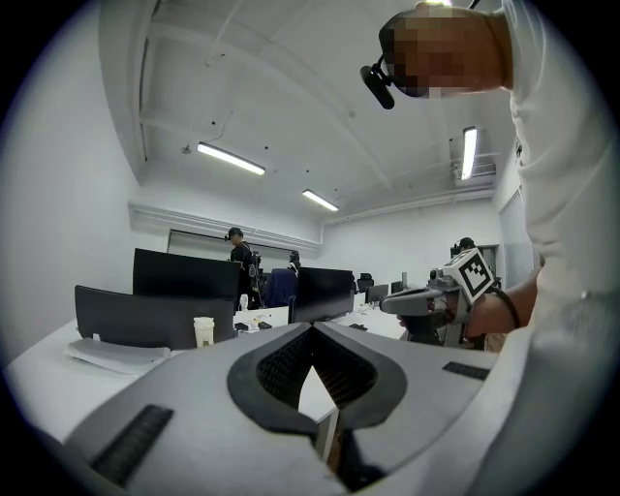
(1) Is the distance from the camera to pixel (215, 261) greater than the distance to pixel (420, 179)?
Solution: No
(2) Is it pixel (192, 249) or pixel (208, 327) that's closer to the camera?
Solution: Pixel (208, 327) is the nearer one.
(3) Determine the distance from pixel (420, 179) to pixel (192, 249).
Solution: Straight line: 604 centimeters.
